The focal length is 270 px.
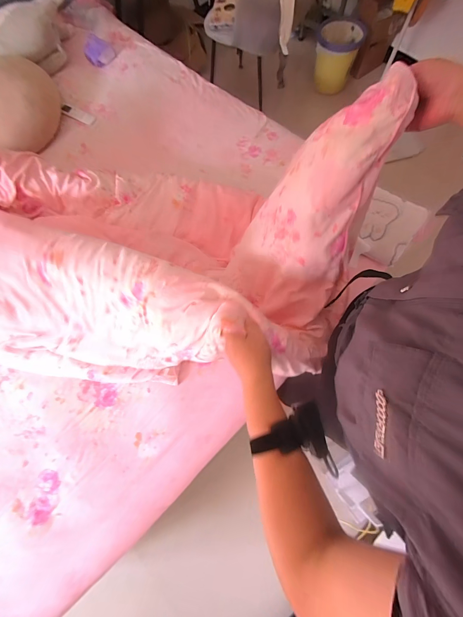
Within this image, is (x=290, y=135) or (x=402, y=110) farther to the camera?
(x=290, y=135)

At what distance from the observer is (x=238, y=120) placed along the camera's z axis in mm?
1095

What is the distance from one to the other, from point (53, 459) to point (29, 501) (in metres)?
0.108

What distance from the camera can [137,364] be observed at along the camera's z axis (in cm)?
73.6

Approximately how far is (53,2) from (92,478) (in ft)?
5.896

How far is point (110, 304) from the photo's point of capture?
0.622 metres

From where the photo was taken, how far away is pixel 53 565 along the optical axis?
656 millimetres

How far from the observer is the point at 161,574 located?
106.4 cm

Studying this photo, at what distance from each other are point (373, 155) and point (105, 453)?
2.985 feet

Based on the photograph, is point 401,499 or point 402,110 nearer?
point 401,499

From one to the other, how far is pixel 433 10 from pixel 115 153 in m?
1.583

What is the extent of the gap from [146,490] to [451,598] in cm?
75.3

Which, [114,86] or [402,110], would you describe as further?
[114,86]

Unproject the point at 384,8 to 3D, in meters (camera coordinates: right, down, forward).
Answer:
(0.804, -1.583, 1.412)

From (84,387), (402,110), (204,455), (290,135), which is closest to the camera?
(402,110)

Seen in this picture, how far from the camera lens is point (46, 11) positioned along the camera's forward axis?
1.113m

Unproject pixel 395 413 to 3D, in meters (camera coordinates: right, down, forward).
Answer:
(0.109, 0.070, 0.178)

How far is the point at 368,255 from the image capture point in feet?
2.807

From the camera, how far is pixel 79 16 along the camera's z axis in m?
1.284

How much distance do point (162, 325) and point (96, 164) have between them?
3.033ft

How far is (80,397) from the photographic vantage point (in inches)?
31.37

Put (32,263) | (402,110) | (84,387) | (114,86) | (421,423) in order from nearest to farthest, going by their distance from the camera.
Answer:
(421,423) < (402,110) < (32,263) < (84,387) < (114,86)

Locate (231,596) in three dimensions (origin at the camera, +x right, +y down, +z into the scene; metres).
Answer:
(-0.001, 1.123, 1.047)
